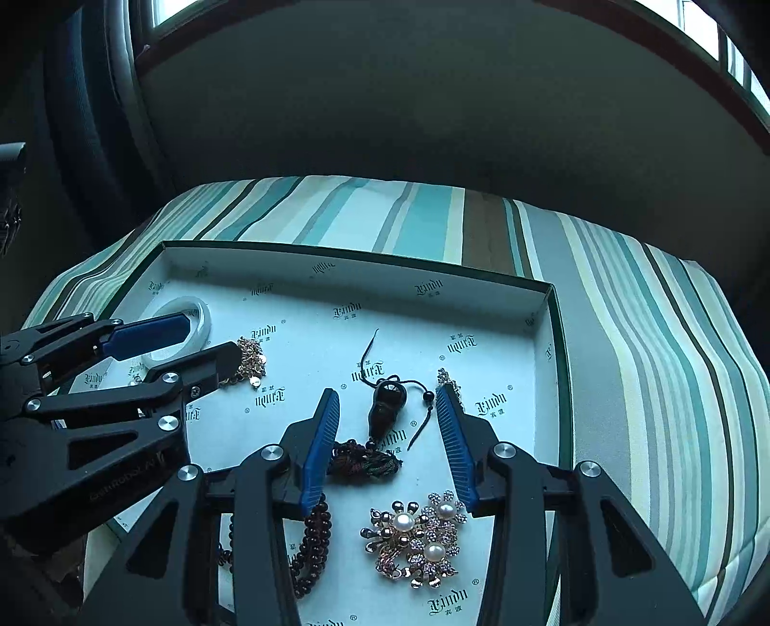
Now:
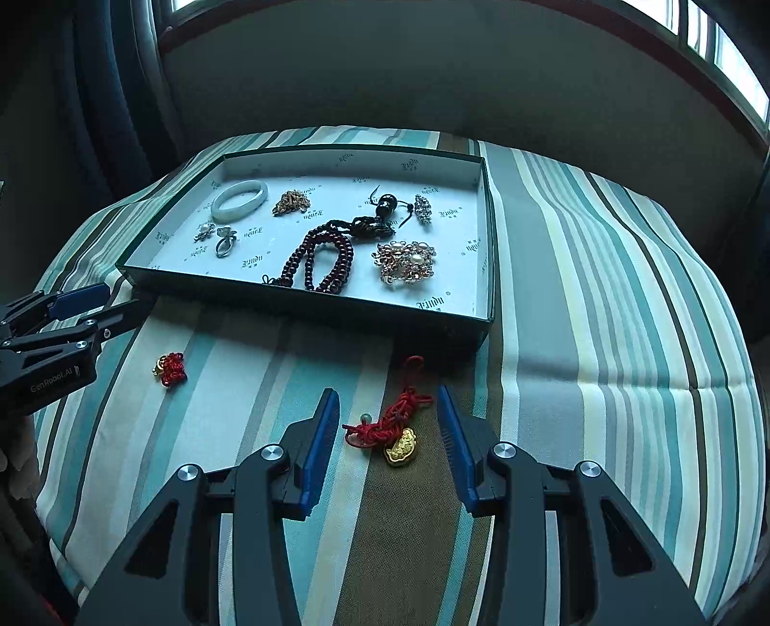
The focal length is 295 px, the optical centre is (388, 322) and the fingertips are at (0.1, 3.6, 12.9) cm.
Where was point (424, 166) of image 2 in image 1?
[451, 292]
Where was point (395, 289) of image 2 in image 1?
[397, 581]
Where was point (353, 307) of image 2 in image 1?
out of view
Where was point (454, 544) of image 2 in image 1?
out of view
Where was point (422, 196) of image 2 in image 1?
[448, 366]
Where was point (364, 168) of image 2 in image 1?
[353, 284]
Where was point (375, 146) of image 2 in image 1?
[370, 255]
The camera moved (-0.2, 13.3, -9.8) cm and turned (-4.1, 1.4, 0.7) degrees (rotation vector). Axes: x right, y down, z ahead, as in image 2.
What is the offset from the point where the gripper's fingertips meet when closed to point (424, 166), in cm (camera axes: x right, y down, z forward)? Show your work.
Same point in image 1: (451, 292)
Lens distortion: too large to triangulate
Depth: about 28.0 cm
Right of the camera: about 3.8 cm
Down from the camera: about -16.5 cm
Offset = (right, down, depth) - fingertips = (3.8, -16.5, 28.0) - (0.1, 3.6, 12.9) = (3.7, -20.1, 15.1) cm
Between the fingers? no
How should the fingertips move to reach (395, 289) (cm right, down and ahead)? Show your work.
Same point in image 1: (397, 581)
Lens distortion: too large to triangulate
Depth: about 20.3 cm
Right of the camera = (x - centre x) * depth / focal length = (395 - 388) * 20.3 / 295 = 0.5 cm
Down from the camera = (y - centre y) * depth / focal length = (289 - 322) * 20.3 / 295 = -2.3 cm
Offset = (right, down, depth) - fingertips = (0.5, -2.3, 20.3) - (0.1, 3.6, 12.9) = (0.4, -5.9, 7.4) cm
Between the fingers? no
